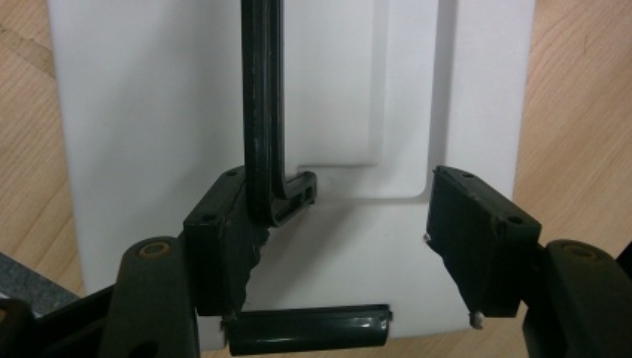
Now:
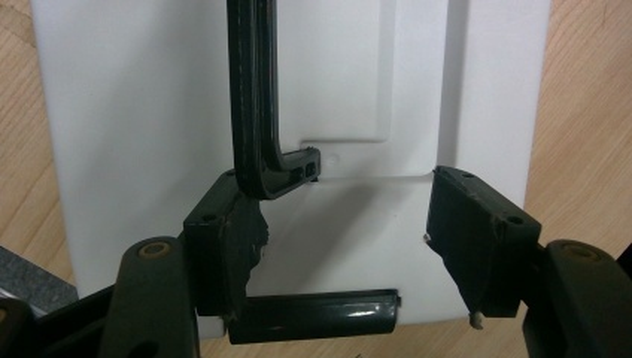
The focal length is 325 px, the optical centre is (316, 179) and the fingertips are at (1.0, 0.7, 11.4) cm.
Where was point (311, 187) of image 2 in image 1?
[309, 208]
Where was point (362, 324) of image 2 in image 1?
[357, 336]
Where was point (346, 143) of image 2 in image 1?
[341, 168]
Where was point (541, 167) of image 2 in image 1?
[527, 187]
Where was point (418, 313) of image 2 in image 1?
[409, 327]
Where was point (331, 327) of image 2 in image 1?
[326, 339]
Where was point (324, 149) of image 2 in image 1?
[320, 173]
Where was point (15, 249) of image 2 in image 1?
[26, 263]
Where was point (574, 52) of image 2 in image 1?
[557, 79]
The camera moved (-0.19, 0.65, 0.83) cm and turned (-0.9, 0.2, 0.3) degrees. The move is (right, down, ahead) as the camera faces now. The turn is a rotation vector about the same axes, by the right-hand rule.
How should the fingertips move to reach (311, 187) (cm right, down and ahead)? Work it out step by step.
Match in image 1: (309, 208)
Lens distortion: small
Corrected for the turn = (309, 208) rotated by (0.9, -0.2, -0.3) degrees = (308, 203)
Shift in y = 203 - 187 = 16 px
Pixels from centre = 203 - 179 = 24 px
Depth = (focal length * move down - pixels from centre * move ahead) / shift = (325 * 0.65 - 24 * 0.83) / 16 = (211.25 - 19.92) / 16 = 191.33 / 16 = 12.0 cm
Right of the camera = (x - centre x) * depth / focal length = (311 - 316) * 12.0 / 325 = -0.2 cm
Down from the camera = (y - centre y) * depth / focal length = (187 - 179) * 12.0 / 325 = 0.3 cm
Offset = (right, down, depth) - fingertips = (-0.2, 0.3, 12.0) - (1.0, 0.7, 11.4) = (-1.2, -0.4, 0.6) cm
Between the fingers? maybe
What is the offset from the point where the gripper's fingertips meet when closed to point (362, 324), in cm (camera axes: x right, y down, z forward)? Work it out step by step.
Match in image 1: (357, 336)
Lens distortion: small
Corrected for the turn = (357, 336) rotated by (0.9, -0.2, -0.3) degrees = (356, 329)
Shift in x = 356 - 362 = -6 px, too small to triangulate
Estimated depth ~ 13.1 cm
Right of the camera = (x - centre x) * depth / focal length = (362 - 316) * 13.1 / 325 = 1.9 cm
Down from the camera = (y - centre y) * depth / focal length = (324 - 179) * 13.1 / 325 = 5.8 cm
Offset = (right, down, depth) - fingertips = (1.9, 5.8, 13.1) - (1.0, 0.7, 11.4) = (0.9, 5.1, 1.7) cm
Between the fingers? no
